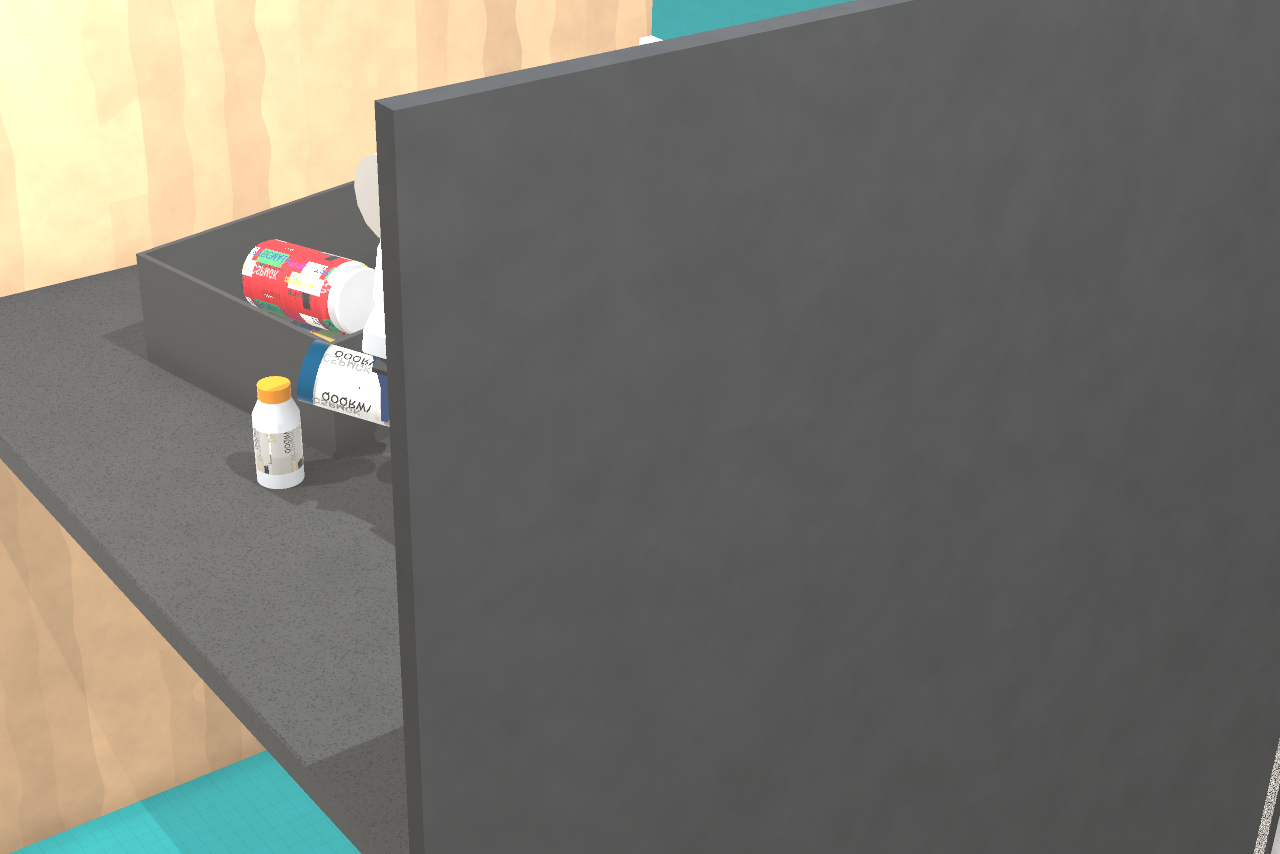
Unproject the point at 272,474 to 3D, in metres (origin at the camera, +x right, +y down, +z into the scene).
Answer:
(-0.336, 0.043, 1.758)

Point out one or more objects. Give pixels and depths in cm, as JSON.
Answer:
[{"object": "jar", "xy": [309, 286], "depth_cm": 183.0}]

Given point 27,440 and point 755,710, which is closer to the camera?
point 755,710

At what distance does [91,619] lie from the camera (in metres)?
2.357

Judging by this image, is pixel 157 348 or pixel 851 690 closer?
pixel 851 690

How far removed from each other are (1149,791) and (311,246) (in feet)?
3.410

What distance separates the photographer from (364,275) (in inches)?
71.96

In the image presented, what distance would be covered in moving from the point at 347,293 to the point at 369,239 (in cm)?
35.4

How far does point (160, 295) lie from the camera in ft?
6.323

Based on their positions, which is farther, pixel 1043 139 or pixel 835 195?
pixel 1043 139

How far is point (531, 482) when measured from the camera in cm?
118.0

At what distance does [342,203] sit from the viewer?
211.1cm

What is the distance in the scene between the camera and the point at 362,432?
5.998 ft

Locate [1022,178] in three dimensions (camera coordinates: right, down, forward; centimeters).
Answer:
(26.9, -17.5, 135.2)

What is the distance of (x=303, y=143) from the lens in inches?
89.46

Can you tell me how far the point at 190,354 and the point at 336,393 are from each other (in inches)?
11.49

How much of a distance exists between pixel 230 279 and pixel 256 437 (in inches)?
13.19

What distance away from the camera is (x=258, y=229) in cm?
203.3
